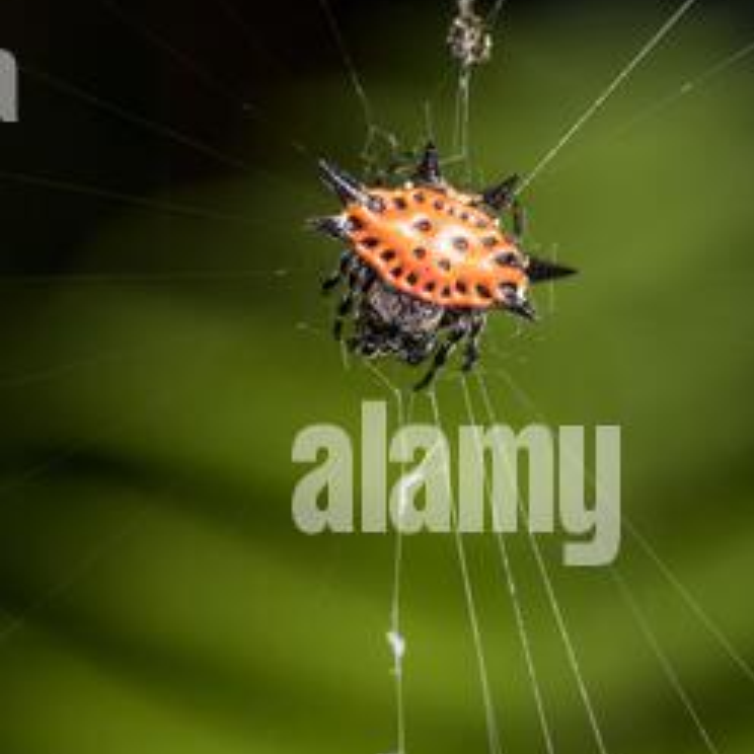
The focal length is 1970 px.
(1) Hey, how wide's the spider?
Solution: Looks like 0.4 inches.
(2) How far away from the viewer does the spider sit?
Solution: Maybe 3.6 inches.
